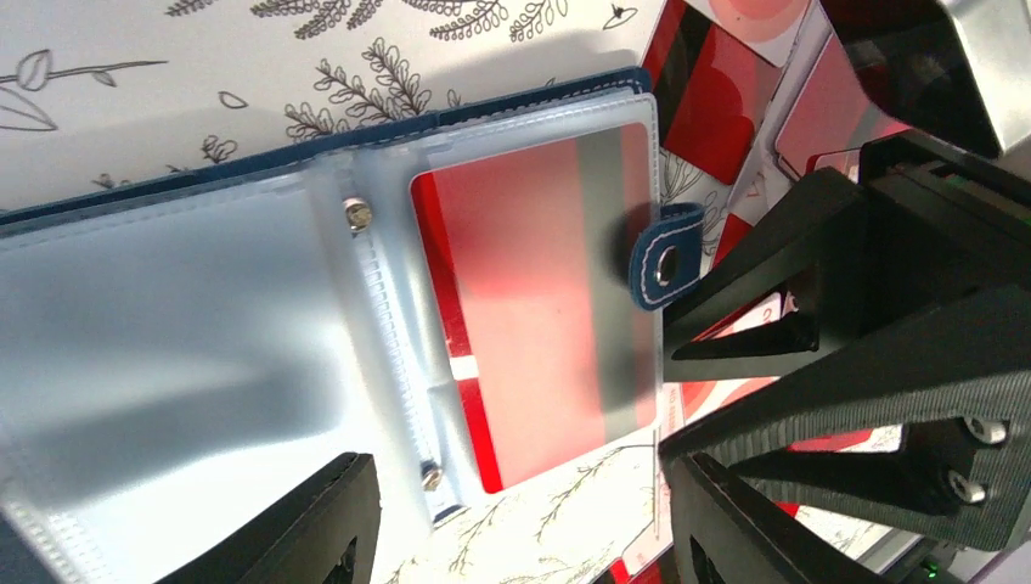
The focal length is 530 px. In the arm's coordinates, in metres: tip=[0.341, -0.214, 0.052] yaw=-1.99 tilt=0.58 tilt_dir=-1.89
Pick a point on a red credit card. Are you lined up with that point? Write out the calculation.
Red credit card: pixel (531, 213)
Going straight down, the gripper lands at: (447, 394)
Error right in the picture ~ 0.021 m
Error up in the picture ~ 0.040 m
Picture right, in the arm's axes = (cos(yaw), sin(yaw)) = (cos(-1.99), sin(-1.99)) = (-0.407, -0.913)
Picture up, in the arm's axes = (-sin(yaw), cos(yaw)) = (0.913, -0.407)
Move = error right * picture right + error up * picture up = 0.021 * (-0.407, -0.913) + 0.040 * (0.913, -0.407) = (0.028, -0.035) m
Target = tip + move = (0.341, -0.214) + (0.028, -0.035) = (0.369, -0.249) m
Length of the move = sqrt(0.028**2 + (-0.035)**2) = 0.045 m
Lined up (within 0.02 m)? 0.045 >= 0.02, so no
